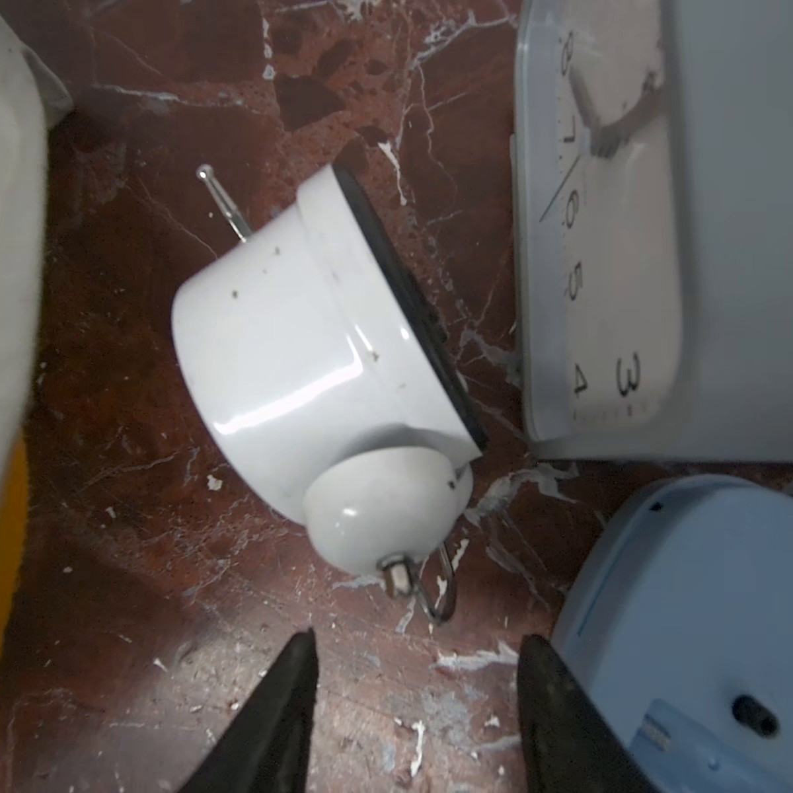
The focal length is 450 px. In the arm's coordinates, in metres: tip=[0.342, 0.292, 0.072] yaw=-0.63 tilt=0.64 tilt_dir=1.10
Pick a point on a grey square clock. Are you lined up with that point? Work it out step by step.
Grey square clock: at (790, 240)
Going straight down, the gripper lands at: (436, 587)
Gap right in the image ≈ 0.052 m
Gap up in the image ≈ 0.063 m
Image right, in the arm's axes = (cos(yaw), sin(yaw)) = (cos(-0.63), sin(-0.63)) = (0.808, -0.589)
Image up, in the arm's axes = (-sin(yaw), cos(yaw)) = (0.589, 0.808)
Move = gap right · image right + gap up · image up = 0.052 · (0.808, -0.589) + 0.063 · (0.589, 0.808) = (0.079, 0.020) m
Target = tip + move = (0.342, 0.292) + (0.079, 0.020) = (0.421, 0.312) m
Length of the move = √(0.079² + 0.020²) = 0.081 m
Lined up (within 0.02 m)? 0.081 ≥ 0.02, so no
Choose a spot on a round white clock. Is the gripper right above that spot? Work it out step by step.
Round white clock: at (314, 357)
Going straight down, the gripper lands at: (436, 587)
Gap right in the image ≈ -0.018 m
Gap up in the image ≈ 0.056 m
Image right, in the arm's axes = (cos(yaw), sin(yaw)) = (cos(-0.63), sin(-0.63)) = (0.808, -0.589)
Image up, in the arm's axes = (-sin(yaw), cos(yaw)) = (0.589, 0.808)
Move = gap right · image right + gap up · image up = -0.018 · (0.808, -0.589) + 0.056 · (0.589, 0.808) = (0.018, 0.056) m
Target = tip + move = (0.342, 0.292) + (0.018, 0.056) = (0.360, 0.348) m
Length of the move = √(0.018² + 0.056²) = 0.059 m
Lined up (within 0.02 m)? 0.059 ≥ 0.02, so no
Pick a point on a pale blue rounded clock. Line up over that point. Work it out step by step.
Pale blue rounded clock: at (755, 653)
Going straight down, the gripper lands at: (436, 587)
Gap right in the image ≈ 0.080 m
Gap up in the image ≈ -0.004 m
Image right, in the arm's axes = (cos(yaw), sin(yaw)) = (cos(-0.63), sin(-0.63)) = (0.808, -0.589)
Image up, in the arm's axes = (-sin(yaw), cos(yaw)) = (0.589, 0.808)
Move = gap right · image right + gap up · image up = 0.080 · (0.808, -0.589) + (-0.004) · (0.589, 0.808) = (0.062, -0.050) m
Target = tip + move = (0.342, 0.292) + (0.062, -0.050) = (0.404, 0.242) m
Length of the move = √(0.062² + (-0.050)²) = 0.080 m
Lined up before moving (within 0.02 m)? 0.080 ≥ 0.02, so no
